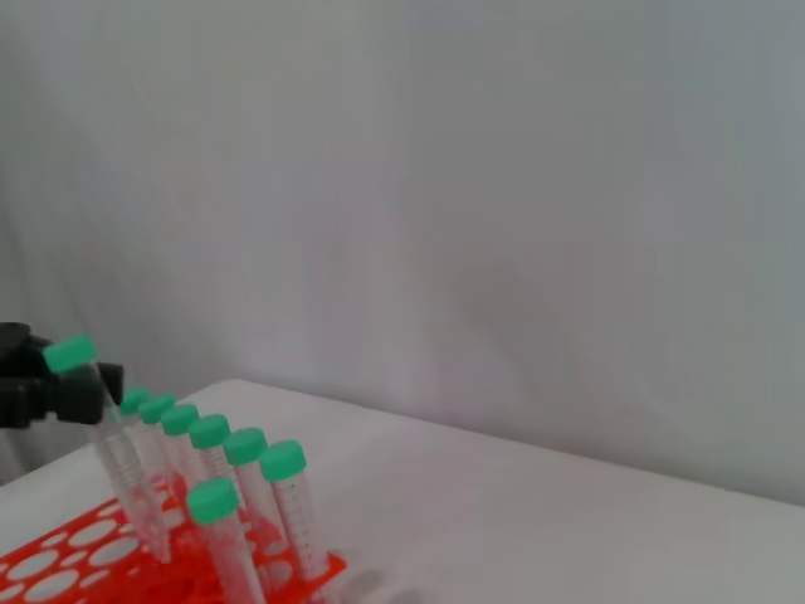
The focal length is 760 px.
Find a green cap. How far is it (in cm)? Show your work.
Location: (283, 462)
Opposite edges: (260, 468), (303, 453)
Span in pixels = √((303 − 260)² + (468 − 453)²) = 46 px
Actual span ≈ 2.0 cm
Distance = focal length × actual span ÷ span in pixels = 760 × 2.0 ÷ 46 = 33.0 cm
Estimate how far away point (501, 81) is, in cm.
47.9
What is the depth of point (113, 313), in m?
0.973
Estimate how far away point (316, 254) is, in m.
0.663
